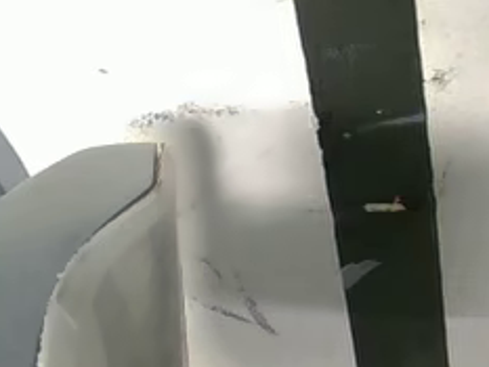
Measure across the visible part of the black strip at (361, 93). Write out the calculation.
Real size ≈ 2.0 cm
Edge pixels: (313, 99), (423, 87)
Apparent size = √((423 − 313)² + (99 − 87)²) = 111 px
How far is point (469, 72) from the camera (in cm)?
14.2
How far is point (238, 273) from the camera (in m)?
0.18
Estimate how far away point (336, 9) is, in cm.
14.2
